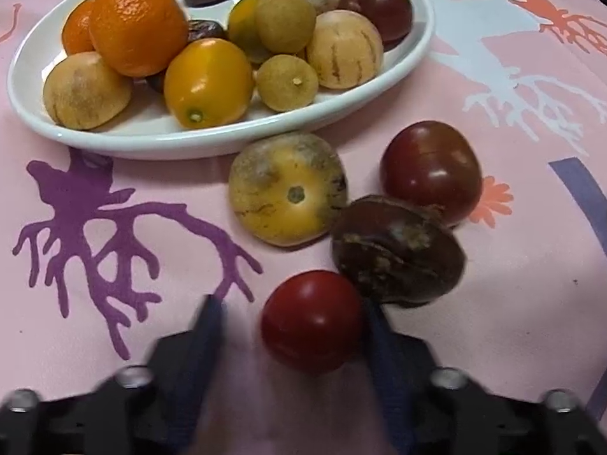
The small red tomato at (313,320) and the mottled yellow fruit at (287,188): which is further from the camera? The more distant is the mottled yellow fruit.
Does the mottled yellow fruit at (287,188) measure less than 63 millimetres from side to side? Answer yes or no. Yes.
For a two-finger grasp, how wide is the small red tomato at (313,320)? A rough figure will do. Close to 30 millimetres.
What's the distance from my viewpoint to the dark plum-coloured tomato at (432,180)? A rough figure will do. 126 millimetres.
